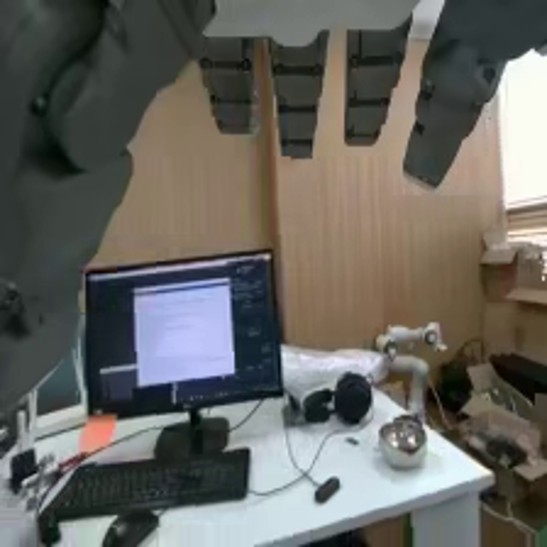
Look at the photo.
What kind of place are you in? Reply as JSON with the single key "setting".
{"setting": "office or lab workspace"}
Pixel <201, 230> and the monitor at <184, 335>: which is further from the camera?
Pixel <201, 230>.
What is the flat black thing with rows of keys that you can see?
a computer keyboard
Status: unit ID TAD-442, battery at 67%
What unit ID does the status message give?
TAD-442
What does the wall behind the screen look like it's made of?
wood panelling
